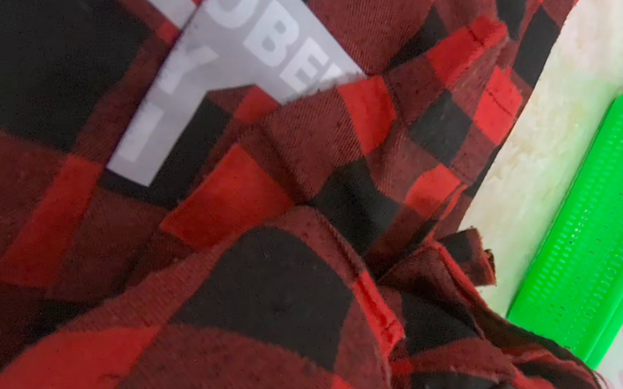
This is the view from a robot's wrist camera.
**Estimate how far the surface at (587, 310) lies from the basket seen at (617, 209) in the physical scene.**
Looks like 105 mm.

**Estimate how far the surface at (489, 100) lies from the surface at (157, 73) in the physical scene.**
Looks like 120 mm.

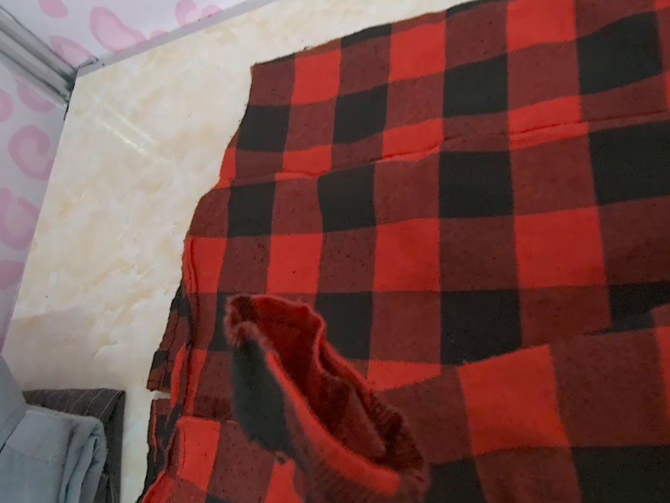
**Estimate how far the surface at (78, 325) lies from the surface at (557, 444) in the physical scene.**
Looks like 358 mm.

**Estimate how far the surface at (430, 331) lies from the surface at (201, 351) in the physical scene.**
Looks like 158 mm.

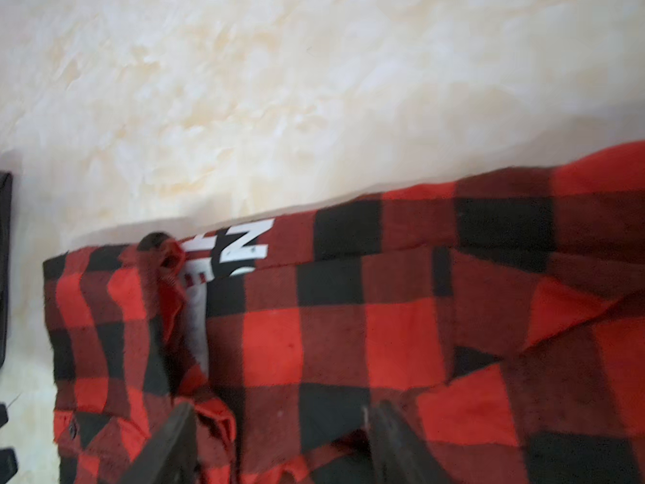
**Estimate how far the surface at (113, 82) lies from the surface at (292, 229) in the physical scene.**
Looks like 255 mm.

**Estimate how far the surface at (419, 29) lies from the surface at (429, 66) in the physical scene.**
Looks like 23 mm.

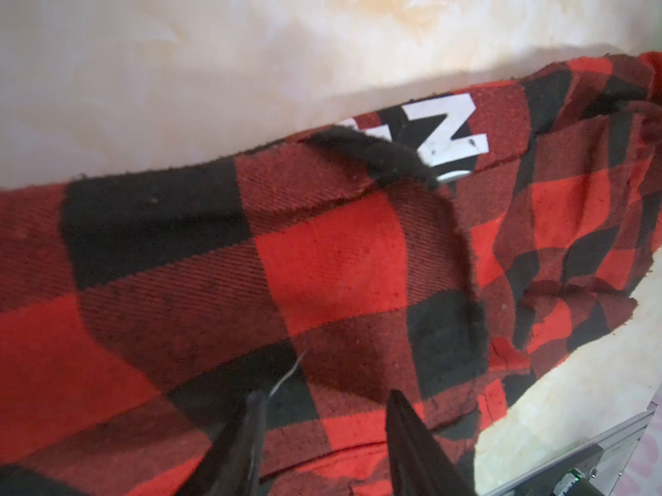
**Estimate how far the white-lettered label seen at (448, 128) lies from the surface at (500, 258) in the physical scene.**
Looks like 69 mm.

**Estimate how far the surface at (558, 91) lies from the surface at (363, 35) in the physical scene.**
Looks like 102 mm.

